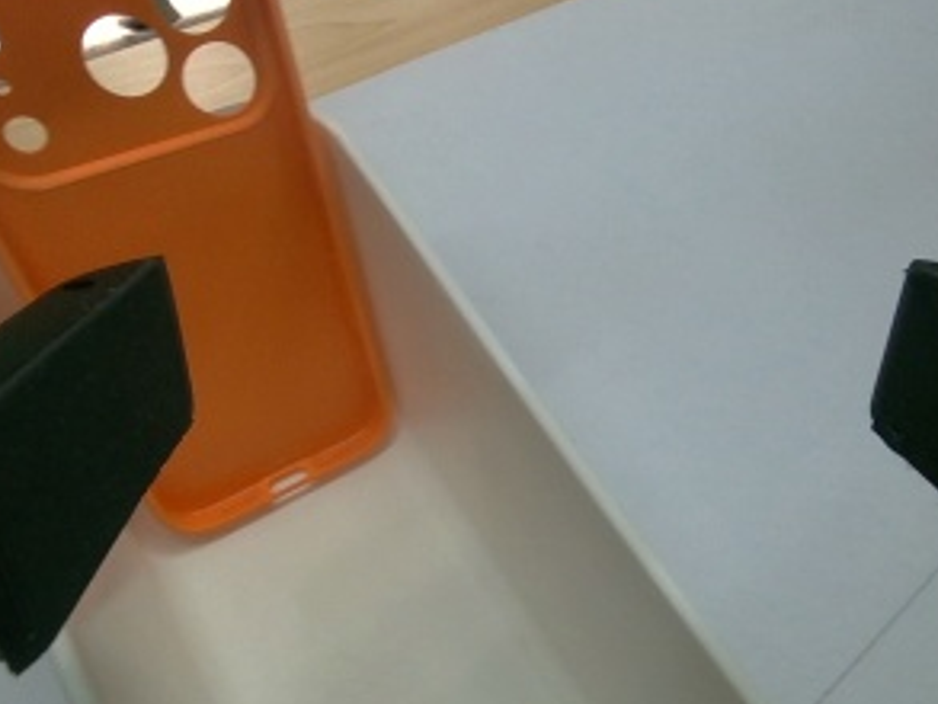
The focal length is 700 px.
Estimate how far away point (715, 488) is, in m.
0.240
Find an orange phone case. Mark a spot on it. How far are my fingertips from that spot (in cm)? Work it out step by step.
Where the fingertips would meet: at (517, 312), depth ≈ 10.8 cm
Orange phone case: at (168, 232), depth ≈ 16.8 cm
Ahead = object depth - fingertip depth = 16.8 - 10.8 = 6.0 cm
Right of the fingertips ≈ -8.2 cm
Down from the fingertips ≈ -2.2 cm
Straight-line distance = √(ahead² + right² + down²) = √(6.0² + (-8.2)² + (-2.2)²) = 10.4 cm
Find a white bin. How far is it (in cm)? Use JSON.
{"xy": [481, 440], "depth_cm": 17.4}
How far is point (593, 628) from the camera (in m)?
0.166
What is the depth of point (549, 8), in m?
0.363
